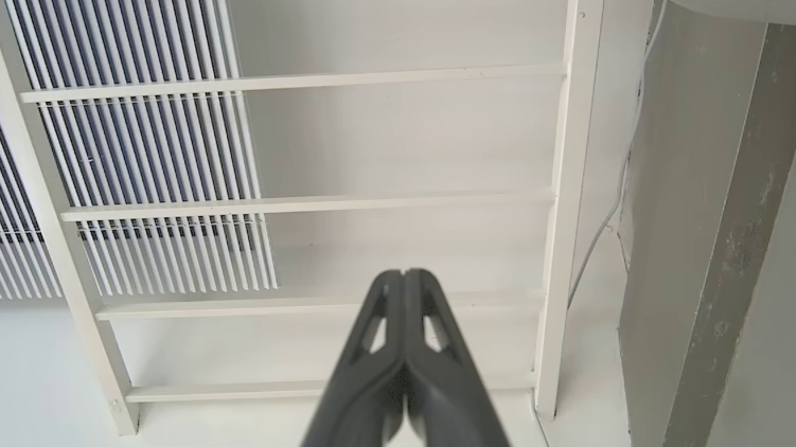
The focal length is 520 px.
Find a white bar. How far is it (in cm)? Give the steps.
Pixel: (495, 196)
Edges: (60, 214), (552, 194)
Span in the image = √((552 - 60)² + (214 - 194)²) = 492 px
Physical span ≈ 80.0 cm
Distance from the camera = focal length × physical span / span in the image = 520 × 80.0 / 492 = 84.6 cm
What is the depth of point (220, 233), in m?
0.916
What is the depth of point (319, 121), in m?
1.017
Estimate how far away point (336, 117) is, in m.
1.014
